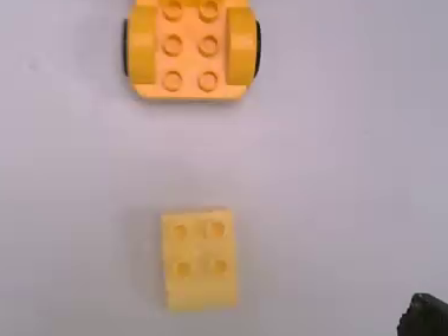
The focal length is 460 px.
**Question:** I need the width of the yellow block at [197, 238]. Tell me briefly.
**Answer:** Measured across, the yellow block at [197, 238] comes to 3.2 centimetres.

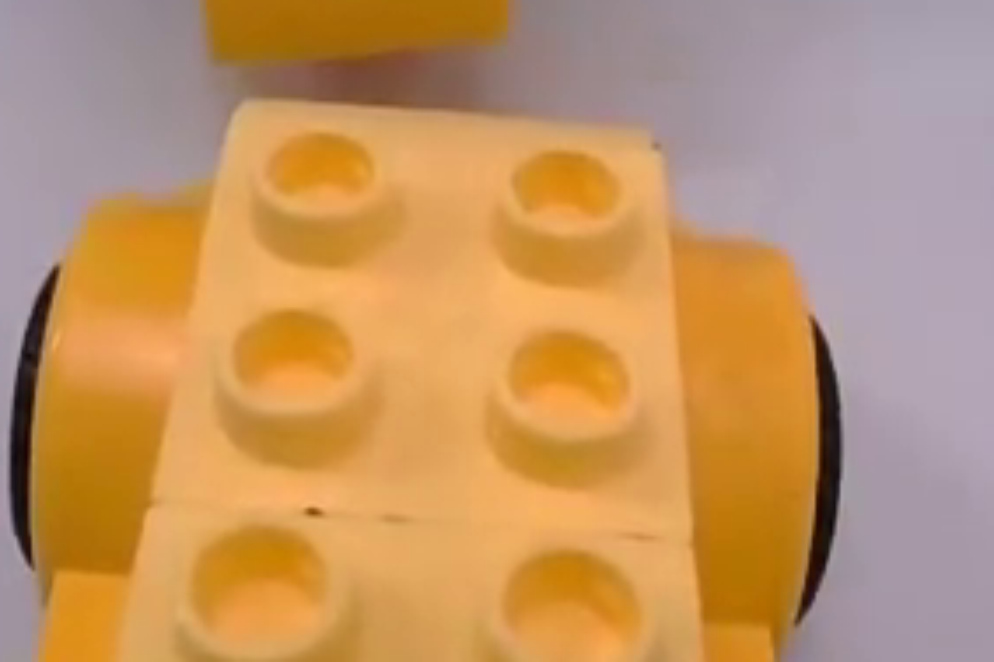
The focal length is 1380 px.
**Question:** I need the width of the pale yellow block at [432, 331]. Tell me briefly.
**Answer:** Measured across, the pale yellow block at [432, 331] comes to 3.0 centimetres.

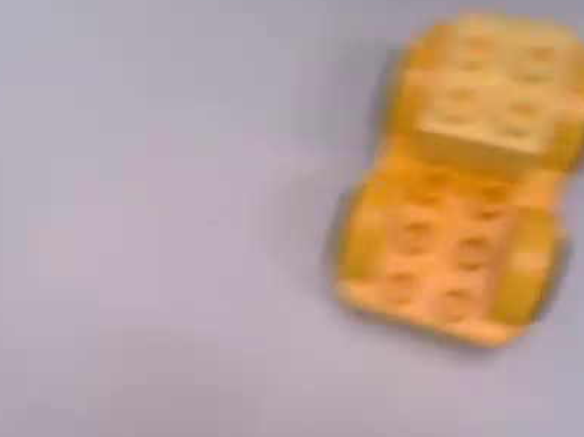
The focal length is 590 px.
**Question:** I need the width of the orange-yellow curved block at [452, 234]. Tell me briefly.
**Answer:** Measured across, the orange-yellow curved block at [452, 234] comes to 5.4 centimetres.

